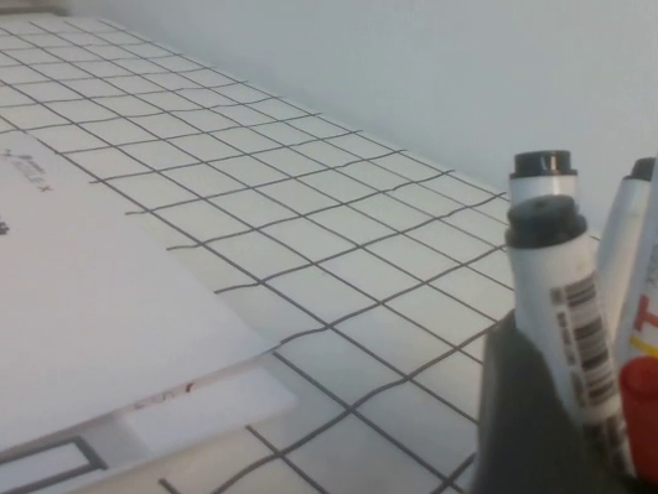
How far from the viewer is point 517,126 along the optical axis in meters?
0.54

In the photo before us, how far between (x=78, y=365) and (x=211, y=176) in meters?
0.27

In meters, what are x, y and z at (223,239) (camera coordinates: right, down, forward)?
(-0.057, -0.004, 0.408)

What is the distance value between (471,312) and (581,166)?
0.19 meters

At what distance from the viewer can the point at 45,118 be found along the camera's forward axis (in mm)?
526

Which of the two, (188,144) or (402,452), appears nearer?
(402,452)

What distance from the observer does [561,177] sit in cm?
16.8

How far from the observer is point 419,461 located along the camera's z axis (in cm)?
27.6

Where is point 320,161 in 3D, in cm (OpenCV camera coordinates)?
(-0.6, -6.3, 54.4)

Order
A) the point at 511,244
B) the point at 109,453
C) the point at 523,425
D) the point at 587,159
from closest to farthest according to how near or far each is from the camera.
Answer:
the point at 523,425 → the point at 511,244 → the point at 109,453 → the point at 587,159

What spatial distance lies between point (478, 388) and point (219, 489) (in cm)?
12.6

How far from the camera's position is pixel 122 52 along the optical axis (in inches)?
28.31

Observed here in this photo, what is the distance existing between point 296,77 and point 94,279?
42.2cm

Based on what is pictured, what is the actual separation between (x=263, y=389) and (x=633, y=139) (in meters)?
0.35

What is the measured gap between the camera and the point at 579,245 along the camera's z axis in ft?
0.45

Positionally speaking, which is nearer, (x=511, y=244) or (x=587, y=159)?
(x=511, y=244)

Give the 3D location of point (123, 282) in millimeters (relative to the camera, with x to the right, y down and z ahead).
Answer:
(-75, 13, 277)

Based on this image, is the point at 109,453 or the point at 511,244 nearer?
the point at 511,244

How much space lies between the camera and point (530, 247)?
0.14 meters

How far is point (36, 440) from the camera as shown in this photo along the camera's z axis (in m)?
0.20

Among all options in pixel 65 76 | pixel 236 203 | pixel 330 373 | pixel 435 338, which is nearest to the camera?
pixel 330 373

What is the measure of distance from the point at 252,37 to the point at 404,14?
0.17m

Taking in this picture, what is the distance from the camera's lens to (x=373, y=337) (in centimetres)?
34.6
